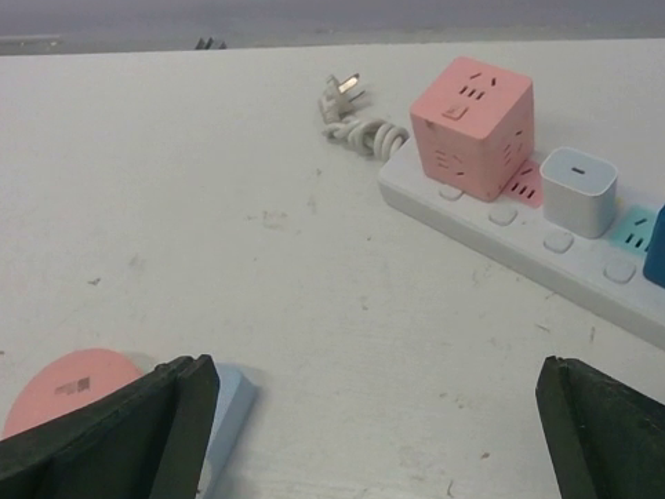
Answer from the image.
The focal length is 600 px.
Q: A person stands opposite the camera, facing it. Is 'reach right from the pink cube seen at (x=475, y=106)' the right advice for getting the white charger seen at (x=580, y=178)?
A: no
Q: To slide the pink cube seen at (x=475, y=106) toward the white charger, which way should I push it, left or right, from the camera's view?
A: right
